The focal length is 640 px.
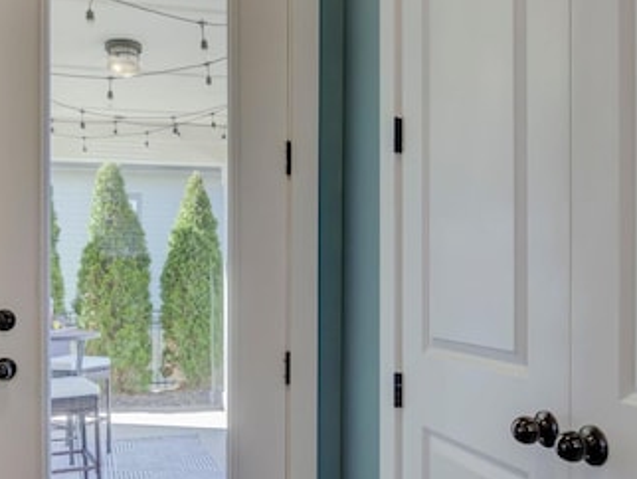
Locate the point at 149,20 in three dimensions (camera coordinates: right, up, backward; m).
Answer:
(-0.52, 0.66, -1.93)

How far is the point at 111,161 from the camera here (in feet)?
6.05

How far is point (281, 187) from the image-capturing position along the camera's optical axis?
1.99 m

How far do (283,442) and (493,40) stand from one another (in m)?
1.28

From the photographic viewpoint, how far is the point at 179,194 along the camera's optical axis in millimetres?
1927

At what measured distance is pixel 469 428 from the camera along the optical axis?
4.54 feet

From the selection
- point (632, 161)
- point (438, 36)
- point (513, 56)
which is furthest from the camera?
point (438, 36)

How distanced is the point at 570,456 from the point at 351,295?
99cm

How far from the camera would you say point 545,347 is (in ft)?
3.85

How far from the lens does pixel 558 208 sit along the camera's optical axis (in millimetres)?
1142

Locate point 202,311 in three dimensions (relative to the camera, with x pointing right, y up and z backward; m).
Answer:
(-0.36, -0.22, -1.95)

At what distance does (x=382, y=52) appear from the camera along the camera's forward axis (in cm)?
173

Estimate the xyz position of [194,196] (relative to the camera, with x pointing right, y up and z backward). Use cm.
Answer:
(-38, 13, -193)

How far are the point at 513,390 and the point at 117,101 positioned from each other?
1.33 m

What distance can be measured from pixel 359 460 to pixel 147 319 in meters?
0.76

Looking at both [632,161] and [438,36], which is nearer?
[632,161]

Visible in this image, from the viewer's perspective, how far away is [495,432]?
51.4 inches

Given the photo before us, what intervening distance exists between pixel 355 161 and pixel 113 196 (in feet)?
2.39

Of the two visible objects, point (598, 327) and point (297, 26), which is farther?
point (297, 26)

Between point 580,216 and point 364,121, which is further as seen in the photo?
point 364,121

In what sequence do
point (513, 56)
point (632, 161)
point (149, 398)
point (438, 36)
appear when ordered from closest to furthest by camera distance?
point (632, 161) → point (513, 56) → point (438, 36) → point (149, 398)

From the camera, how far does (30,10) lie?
176 centimetres

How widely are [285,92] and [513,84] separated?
2.90 feet
